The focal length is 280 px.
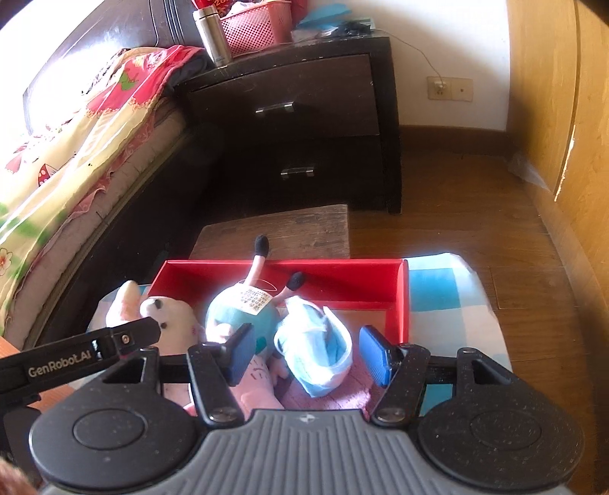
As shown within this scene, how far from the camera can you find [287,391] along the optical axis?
0.221 metres

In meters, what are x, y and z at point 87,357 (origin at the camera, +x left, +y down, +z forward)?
(0.112, 0.047, 0.107)

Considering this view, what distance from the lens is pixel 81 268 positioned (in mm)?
403

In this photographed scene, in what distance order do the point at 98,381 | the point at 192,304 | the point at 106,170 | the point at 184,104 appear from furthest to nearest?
the point at 184,104 > the point at 106,170 > the point at 192,304 > the point at 98,381

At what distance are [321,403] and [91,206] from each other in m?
0.514

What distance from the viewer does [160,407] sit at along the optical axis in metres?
0.054

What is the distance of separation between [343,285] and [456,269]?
137 mm

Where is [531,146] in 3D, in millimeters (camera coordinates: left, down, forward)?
(-684, -362, 602)

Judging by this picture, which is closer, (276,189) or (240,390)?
(240,390)

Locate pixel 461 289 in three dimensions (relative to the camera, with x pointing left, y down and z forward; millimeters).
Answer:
(-169, 26, 276)

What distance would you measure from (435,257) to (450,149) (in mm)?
815

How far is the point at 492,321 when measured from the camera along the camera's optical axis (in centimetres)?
24.3

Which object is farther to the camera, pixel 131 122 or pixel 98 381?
pixel 131 122

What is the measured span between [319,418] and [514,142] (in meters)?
1.087

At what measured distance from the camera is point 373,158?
634 millimetres

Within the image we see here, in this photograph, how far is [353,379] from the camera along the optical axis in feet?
0.680

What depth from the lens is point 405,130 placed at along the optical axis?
2.961 feet

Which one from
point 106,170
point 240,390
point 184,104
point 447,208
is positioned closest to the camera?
point 240,390

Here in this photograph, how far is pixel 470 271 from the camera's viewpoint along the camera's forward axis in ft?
0.955

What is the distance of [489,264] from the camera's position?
582 millimetres

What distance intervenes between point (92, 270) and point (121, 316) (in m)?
0.295

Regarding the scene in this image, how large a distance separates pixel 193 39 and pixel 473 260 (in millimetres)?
1038

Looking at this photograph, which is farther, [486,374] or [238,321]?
[238,321]
